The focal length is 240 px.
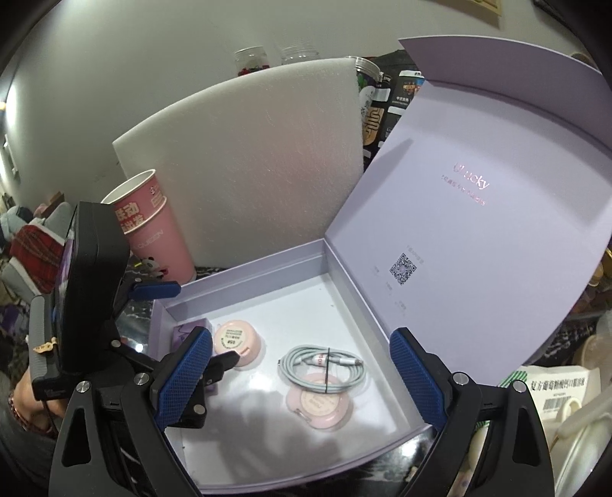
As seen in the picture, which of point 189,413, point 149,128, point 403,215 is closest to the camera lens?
point 189,413

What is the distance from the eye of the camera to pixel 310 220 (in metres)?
0.27

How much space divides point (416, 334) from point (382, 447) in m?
0.11

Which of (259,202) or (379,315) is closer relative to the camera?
(379,315)

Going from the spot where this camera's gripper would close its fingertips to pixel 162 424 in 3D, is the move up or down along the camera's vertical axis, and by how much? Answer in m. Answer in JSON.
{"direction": "down", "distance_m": 0.019}

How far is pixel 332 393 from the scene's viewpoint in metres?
0.18

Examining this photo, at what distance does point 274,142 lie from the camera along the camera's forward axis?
21.2 cm

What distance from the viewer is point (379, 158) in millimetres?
217

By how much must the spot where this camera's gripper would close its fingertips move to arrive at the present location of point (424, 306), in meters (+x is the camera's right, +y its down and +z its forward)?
(0.085, -0.005, 0.019)

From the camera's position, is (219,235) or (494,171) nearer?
(494,171)

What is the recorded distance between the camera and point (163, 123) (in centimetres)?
20.5

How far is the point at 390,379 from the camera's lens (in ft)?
0.61

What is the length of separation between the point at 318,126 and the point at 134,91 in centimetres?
56.2

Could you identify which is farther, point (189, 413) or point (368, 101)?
point (368, 101)

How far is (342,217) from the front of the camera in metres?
0.25

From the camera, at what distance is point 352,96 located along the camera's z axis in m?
0.17

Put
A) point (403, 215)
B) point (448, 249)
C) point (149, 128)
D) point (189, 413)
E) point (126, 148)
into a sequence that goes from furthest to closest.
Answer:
point (126, 148), point (149, 128), point (403, 215), point (448, 249), point (189, 413)

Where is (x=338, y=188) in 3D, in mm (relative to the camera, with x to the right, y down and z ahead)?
(40, -78, 242)

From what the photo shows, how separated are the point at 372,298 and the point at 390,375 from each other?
0.245ft

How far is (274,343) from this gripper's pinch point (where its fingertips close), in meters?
0.13

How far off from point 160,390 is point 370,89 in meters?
0.34

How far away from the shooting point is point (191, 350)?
8.8cm

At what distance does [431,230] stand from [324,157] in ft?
0.41

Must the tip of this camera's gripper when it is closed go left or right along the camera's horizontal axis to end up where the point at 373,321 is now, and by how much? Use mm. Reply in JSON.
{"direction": "right", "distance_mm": 60}

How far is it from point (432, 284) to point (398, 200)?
8.1 cm

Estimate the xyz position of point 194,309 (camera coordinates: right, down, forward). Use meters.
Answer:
(-0.138, 0.062, 0.278)

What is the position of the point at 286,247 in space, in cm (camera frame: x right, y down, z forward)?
(-1.9, -1.7, 29.9)
